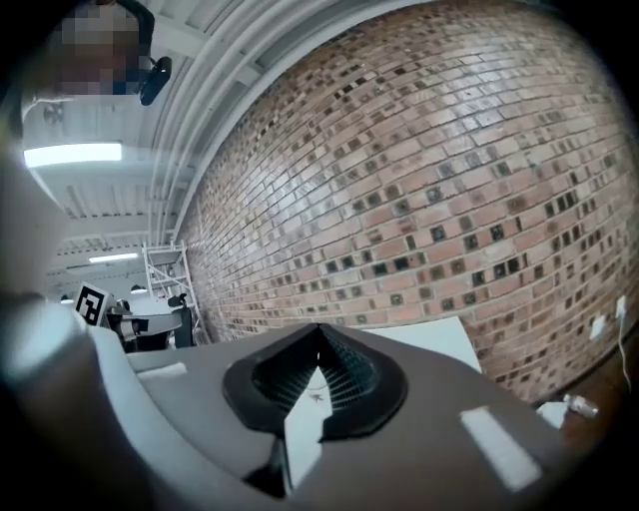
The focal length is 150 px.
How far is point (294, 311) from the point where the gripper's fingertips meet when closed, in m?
0.719

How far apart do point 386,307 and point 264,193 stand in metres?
0.825

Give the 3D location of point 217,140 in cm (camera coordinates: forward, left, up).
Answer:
(111.8, 102.0, 110.5)

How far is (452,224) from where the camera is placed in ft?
1.241

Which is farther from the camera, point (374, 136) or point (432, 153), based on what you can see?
point (374, 136)

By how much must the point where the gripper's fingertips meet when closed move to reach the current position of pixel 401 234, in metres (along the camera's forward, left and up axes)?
(0.360, -0.280, 0.112)

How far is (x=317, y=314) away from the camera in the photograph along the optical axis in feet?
2.250

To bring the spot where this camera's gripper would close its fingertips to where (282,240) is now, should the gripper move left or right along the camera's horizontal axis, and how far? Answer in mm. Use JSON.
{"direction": "left", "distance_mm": 186}

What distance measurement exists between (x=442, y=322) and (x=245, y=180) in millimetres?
1246

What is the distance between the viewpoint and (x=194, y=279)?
1.760 m

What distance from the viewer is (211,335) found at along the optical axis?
171.9 cm

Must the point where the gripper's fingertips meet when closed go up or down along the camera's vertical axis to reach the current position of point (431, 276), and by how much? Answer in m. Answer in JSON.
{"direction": "down", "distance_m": 0.030}

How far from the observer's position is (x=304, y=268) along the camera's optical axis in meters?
0.694

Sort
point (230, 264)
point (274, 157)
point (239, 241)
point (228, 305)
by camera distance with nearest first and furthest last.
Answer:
point (274, 157) → point (239, 241) → point (230, 264) → point (228, 305)

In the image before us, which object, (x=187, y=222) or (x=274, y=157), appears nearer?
(x=274, y=157)

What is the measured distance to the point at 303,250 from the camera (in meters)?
0.687

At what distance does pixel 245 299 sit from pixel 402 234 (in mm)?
1072

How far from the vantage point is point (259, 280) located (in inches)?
35.04

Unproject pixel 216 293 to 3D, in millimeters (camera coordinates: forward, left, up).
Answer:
(1317, 1048, -427)

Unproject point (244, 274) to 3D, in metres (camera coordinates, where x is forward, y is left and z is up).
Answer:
(0.976, 0.528, -0.162)

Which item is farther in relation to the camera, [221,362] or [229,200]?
[229,200]

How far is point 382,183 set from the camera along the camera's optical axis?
477mm

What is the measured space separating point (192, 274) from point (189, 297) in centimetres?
40.6

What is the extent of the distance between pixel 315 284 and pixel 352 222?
32.3 cm

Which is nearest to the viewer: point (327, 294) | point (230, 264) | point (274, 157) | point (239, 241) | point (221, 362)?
point (221, 362)

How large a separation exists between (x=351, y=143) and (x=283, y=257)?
1.992ft

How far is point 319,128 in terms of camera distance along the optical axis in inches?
22.51
